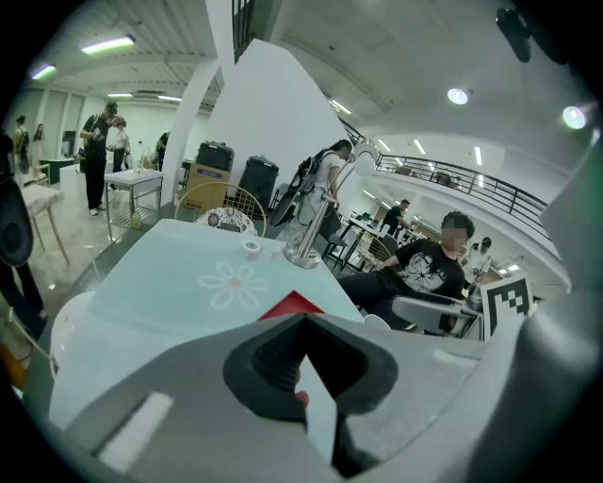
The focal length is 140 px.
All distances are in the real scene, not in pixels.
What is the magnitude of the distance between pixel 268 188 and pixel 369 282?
212.1cm

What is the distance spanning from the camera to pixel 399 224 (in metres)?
2.685

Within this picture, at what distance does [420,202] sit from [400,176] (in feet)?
3.224

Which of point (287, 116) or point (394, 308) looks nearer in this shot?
point (394, 308)

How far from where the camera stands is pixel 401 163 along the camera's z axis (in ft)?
12.946

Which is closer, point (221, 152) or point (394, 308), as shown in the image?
point (394, 308)

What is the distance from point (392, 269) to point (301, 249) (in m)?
0.717

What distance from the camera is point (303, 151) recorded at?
8.998ft

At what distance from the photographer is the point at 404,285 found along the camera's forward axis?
734mm

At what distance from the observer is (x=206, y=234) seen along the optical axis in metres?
0.417

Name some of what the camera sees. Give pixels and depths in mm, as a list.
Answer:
- tray [293, 306]: 314 mm

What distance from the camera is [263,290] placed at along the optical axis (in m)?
0.326

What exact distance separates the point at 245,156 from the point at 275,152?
1.979 feet

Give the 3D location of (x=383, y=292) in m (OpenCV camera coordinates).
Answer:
(0.484, 0.300, 0.758)

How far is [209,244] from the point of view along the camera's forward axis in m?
0.381

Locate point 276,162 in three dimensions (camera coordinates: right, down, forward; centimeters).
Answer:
(-53.6, -163.9, 266.9)

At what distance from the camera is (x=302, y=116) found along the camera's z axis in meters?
2.363

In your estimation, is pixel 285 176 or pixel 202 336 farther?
pixel 285 176
